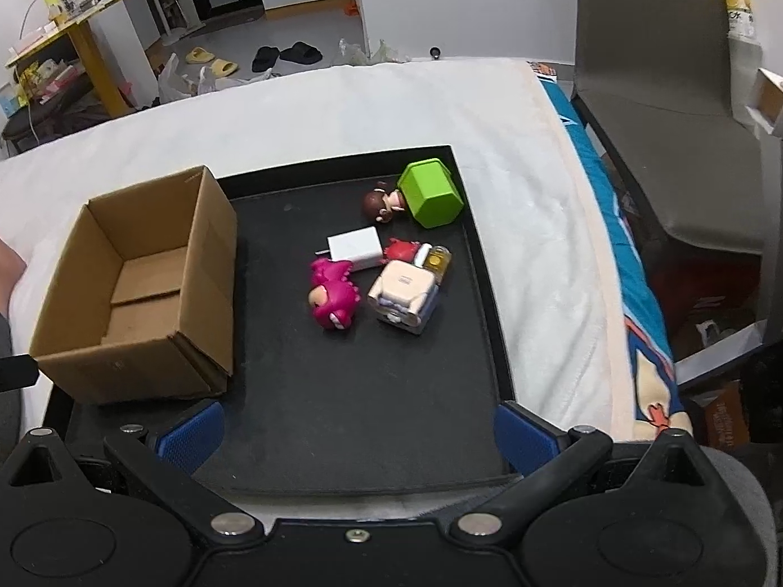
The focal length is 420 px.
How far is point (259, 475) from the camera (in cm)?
30.4
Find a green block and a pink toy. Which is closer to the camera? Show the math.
Green block: at (428, 188), depth ≈ 38.4 cm
Pink toy: at (334, 298), depth ≈ 34.7 cm
Depths: 34.7 < 38.4
Answer: pink toy
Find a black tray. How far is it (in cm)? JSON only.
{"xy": [374, 407], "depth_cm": 32.4}
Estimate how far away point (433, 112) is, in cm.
55.0
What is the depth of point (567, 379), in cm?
29.8
